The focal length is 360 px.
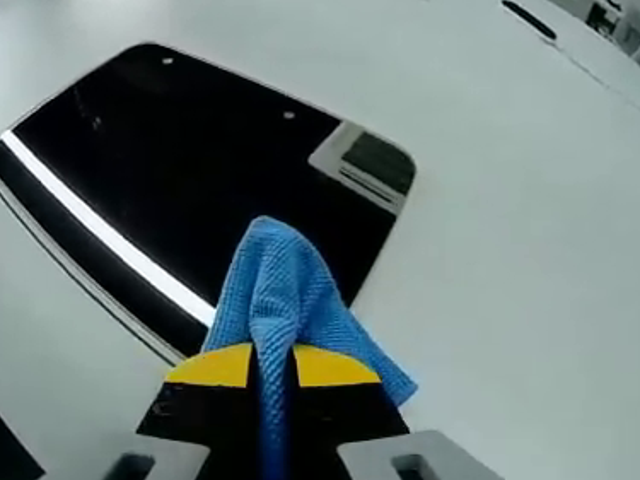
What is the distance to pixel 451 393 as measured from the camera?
0.468 feet

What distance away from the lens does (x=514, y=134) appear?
0.25 metres

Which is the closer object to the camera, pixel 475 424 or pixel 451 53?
pixel 475 424

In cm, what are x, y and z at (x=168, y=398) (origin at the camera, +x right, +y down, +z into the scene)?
(-3.5, 4.0, 7.6)

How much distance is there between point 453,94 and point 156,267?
252 mm

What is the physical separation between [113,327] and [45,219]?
69 millimetres

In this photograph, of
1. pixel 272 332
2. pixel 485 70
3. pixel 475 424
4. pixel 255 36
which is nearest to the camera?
pixel 272 332

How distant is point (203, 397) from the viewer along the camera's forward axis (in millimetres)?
80

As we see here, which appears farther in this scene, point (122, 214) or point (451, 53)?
point (451, 53)

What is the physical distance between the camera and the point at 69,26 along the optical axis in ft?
0.80

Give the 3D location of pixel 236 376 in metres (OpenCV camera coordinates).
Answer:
(-0.021, 0.037, 0.090)

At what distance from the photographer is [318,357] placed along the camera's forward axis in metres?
0.10

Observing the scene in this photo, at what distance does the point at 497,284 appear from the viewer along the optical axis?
0.576 feet

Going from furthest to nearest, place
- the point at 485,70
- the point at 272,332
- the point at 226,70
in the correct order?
the point at 485,70
the point at 226,70
the point at 272,332

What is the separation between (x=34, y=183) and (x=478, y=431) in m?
0.25

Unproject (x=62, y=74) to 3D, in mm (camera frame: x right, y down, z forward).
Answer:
(-195, -124, 202)

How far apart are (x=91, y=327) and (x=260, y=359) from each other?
79 mm

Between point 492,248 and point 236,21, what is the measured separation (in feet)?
0.91

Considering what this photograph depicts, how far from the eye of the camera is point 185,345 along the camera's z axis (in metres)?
0.13

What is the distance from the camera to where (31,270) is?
130 millimetres

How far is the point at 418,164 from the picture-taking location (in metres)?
0.21

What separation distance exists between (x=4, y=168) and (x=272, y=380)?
193 millimetres
